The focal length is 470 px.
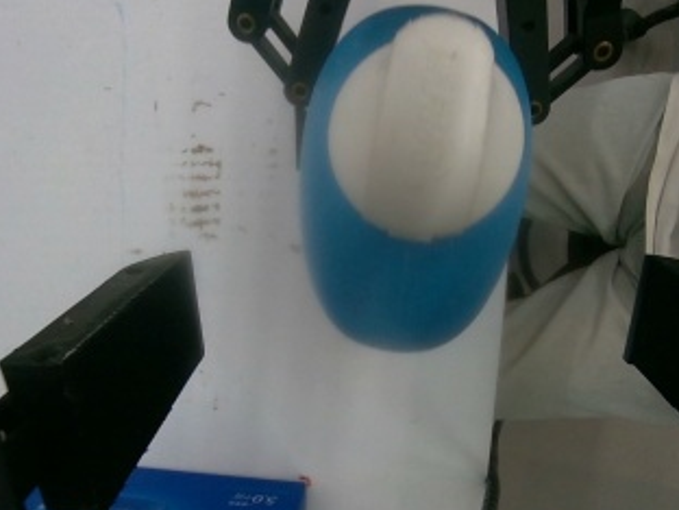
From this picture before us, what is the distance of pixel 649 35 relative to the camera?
3.120 ft

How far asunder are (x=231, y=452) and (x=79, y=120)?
285 millimetres

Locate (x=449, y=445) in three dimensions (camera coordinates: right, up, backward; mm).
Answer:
(88, -152, -372)

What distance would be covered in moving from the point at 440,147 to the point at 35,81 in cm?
40.5

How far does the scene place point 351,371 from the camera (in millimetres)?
373

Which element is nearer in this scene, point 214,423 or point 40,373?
point 40,373

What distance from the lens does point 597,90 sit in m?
0.475

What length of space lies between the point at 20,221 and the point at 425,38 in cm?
40.6

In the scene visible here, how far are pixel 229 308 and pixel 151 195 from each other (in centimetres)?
10.6

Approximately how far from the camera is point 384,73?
0.076 meters

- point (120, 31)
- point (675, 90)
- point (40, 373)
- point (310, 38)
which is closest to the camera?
point (40, 373)

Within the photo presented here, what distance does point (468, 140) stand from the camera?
0.234 feet

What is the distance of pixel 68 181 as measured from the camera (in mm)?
377

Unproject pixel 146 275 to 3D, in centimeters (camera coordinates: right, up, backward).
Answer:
(-3.4, -0.4, -8.5)

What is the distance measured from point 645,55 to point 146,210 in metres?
1.055

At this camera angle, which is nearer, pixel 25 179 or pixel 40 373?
pixel 40 373

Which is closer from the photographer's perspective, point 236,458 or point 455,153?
point 455,153

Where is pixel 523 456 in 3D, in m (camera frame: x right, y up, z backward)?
(0.426, -0.466, -1.065)

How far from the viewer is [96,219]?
37.7 cm

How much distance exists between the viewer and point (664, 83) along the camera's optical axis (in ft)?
1.525

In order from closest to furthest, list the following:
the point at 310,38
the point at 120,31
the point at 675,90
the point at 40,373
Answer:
the point at 40,373, the point at 310,38, the point at 120,31, the point at 675,90

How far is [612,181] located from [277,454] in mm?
413

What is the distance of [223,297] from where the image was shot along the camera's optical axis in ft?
1.231
